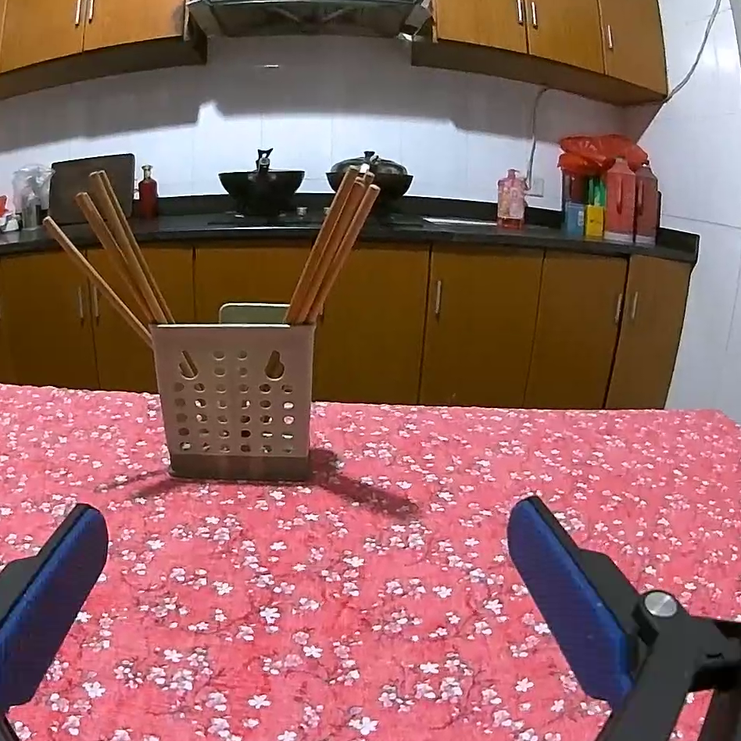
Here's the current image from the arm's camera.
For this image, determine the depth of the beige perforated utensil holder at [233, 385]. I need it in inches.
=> 15.3 in
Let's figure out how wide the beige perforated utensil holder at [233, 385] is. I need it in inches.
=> 5.0 in
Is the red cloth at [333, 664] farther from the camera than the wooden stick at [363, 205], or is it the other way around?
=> The wooden stick
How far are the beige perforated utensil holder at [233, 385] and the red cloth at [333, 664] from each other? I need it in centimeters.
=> 23.0 cm
